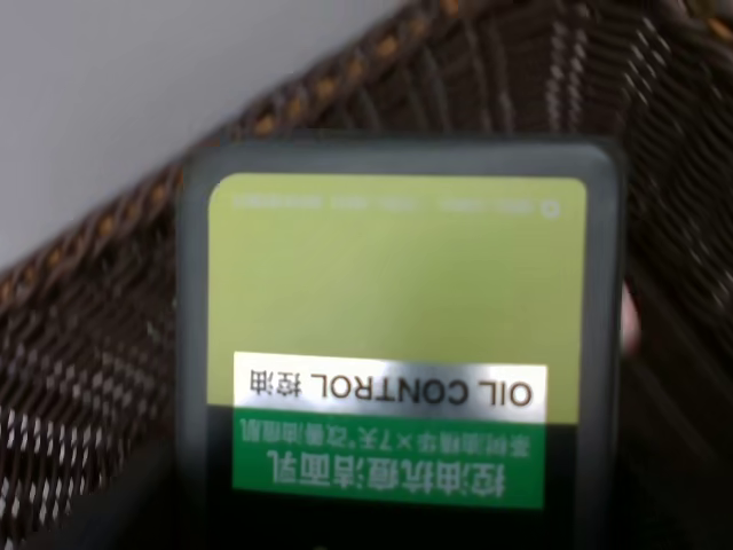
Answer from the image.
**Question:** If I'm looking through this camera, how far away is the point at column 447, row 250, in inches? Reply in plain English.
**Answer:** The camera sees the point at column 447, row 250 at a depth of 4.3in.

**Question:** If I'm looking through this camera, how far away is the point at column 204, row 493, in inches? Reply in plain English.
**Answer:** The camera sees the point at column 204, row 493 at a depth of 4.5in.

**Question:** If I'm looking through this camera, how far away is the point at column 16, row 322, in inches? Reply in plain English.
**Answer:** The camera sees the point at column 16, row 322 at a depth of 10.4in.

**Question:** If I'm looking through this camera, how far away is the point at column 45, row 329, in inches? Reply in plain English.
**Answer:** The camera sees the point at column 45, row 329 at a depth of 10.7in.

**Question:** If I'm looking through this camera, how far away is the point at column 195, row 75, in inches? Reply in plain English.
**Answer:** The camera sees the point at column 195, row 75 at a depth of 13.5in.

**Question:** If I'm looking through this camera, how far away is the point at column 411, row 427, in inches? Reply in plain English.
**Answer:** The camera sees the point at column 411, row 427 at a depth of 4.3in.

